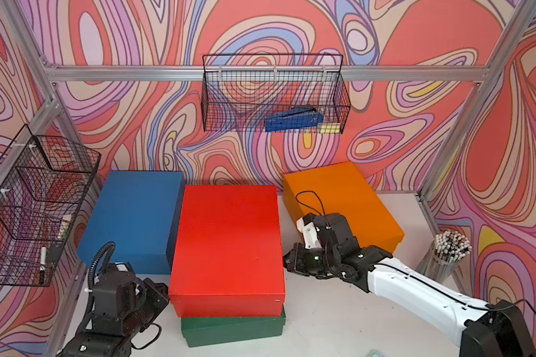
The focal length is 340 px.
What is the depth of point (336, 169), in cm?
116.0
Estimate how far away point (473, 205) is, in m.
0.998
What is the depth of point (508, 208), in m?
0.868
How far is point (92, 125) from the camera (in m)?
1.041
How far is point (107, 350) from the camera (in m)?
0.499
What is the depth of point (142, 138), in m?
1.091
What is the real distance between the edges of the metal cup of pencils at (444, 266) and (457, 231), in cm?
9.6
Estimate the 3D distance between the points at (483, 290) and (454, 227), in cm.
22.3
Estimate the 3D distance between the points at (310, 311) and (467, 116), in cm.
74.0
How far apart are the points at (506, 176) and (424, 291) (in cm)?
57.4
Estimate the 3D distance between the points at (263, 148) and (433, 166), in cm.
61.1
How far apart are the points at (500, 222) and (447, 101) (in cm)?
38.2
